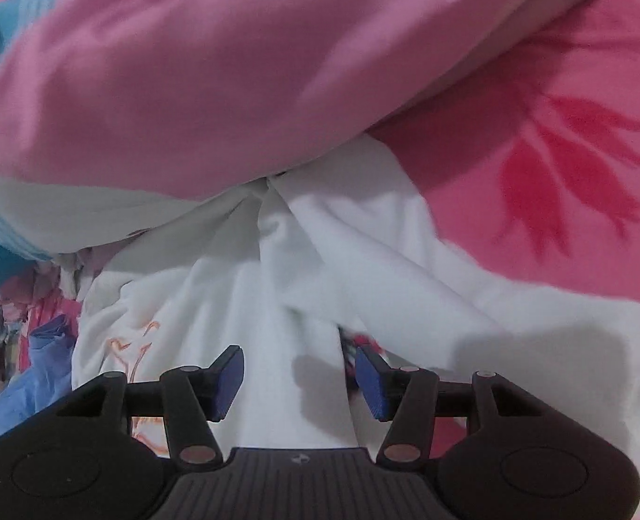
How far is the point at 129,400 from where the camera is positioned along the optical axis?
0.076 meters

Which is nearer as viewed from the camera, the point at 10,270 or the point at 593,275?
the point at 593,275

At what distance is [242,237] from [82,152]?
13.8 centimetres

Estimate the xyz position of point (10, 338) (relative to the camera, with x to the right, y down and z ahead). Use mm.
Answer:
(-888, 221, 685)

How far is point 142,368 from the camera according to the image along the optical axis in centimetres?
28.7

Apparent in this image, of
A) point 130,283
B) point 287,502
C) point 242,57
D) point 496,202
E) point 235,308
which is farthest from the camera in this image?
point 130,283

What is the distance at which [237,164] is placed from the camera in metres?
0.174

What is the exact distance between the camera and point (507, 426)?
6.2cm

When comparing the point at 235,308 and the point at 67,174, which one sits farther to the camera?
the point at 235,308

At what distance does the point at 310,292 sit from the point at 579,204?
160mm

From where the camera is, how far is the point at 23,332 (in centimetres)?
62.3

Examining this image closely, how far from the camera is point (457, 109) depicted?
0.187 metres

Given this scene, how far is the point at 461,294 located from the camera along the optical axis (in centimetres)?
16.3

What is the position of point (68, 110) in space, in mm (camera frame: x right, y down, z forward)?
(-111, -68, 115)

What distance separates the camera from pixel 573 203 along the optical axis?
0.138m

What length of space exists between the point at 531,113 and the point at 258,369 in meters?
0.230

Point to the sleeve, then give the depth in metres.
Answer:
(397,277), 0.169 metres

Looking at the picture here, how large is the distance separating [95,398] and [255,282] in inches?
6.57
